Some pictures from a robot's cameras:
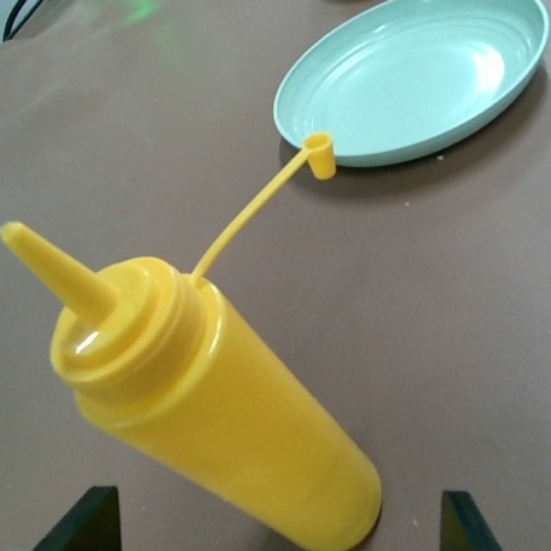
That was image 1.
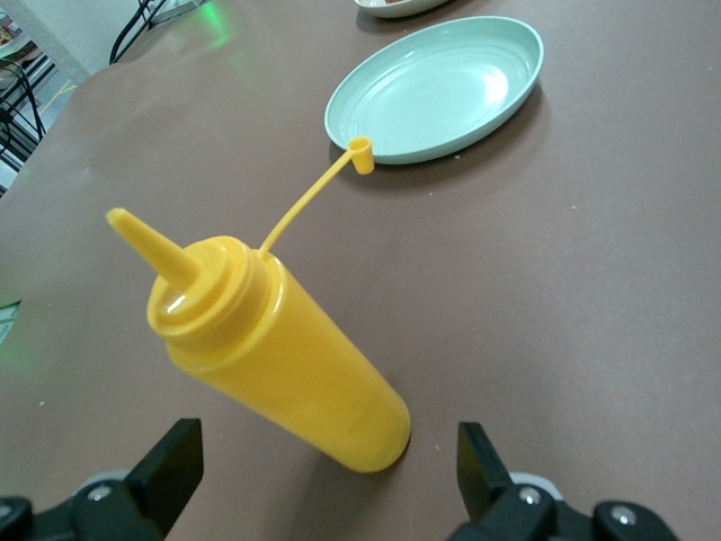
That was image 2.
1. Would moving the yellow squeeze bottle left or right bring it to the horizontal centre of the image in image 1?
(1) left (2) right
2
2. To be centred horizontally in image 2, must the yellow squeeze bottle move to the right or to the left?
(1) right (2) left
1
